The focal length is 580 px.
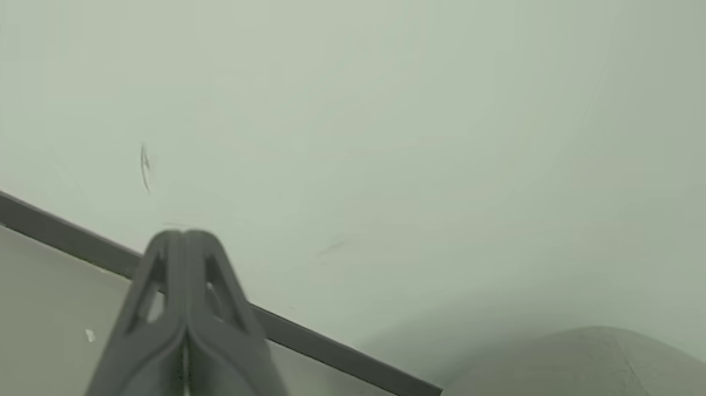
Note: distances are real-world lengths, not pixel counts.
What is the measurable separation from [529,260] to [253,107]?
388 mm

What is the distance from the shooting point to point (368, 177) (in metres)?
0.660

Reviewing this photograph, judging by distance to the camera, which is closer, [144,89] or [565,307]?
[144,89]

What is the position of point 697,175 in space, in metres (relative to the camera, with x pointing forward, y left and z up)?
(0.710, -0.354, 0.026)

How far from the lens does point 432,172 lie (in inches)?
26.24

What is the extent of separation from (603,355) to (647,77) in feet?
0.903

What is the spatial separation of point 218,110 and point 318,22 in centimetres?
13.4

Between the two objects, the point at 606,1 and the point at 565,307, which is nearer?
the point at 606,1

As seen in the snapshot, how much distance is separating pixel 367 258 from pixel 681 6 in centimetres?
39.4

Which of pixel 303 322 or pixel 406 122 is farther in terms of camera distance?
pixel 303 322

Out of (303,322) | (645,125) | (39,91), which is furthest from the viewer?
(303,322)

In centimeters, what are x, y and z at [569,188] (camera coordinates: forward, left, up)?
(70.1, -22.6, 1.3)

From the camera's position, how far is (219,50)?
543mm

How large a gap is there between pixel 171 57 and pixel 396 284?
40.3cm

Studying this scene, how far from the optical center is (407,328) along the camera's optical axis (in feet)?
2.685

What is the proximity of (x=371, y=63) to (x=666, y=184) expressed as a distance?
357 mm

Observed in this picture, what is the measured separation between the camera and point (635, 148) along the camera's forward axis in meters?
0.679

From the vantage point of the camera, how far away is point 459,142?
2.125 feet

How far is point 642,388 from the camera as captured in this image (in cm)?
61.8

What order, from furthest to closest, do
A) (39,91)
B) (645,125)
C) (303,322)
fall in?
(303,322) > (645,125) > (39,91)

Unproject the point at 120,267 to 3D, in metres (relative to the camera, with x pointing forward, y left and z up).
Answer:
(0.685, 0.287, -0.090)

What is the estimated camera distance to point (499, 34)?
57.8 cm

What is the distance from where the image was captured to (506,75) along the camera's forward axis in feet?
1.987
